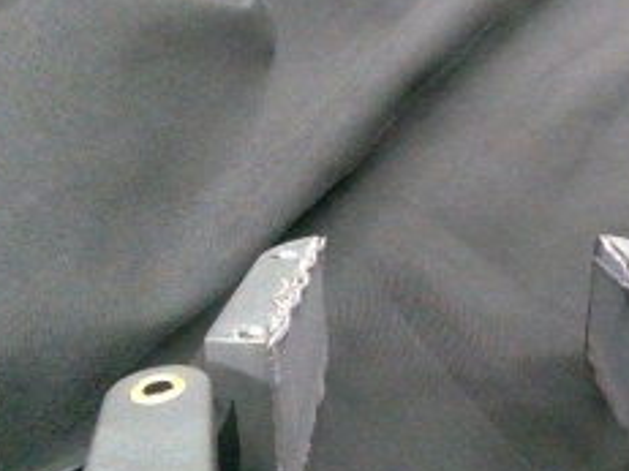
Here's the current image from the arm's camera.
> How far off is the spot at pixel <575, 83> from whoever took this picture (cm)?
Its depth is about 16.2 cm.
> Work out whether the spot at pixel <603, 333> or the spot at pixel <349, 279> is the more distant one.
The spot at pixel <349, 279>.
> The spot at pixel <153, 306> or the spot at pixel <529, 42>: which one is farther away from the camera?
The spot at pixel <529, 42>, it's more distant.
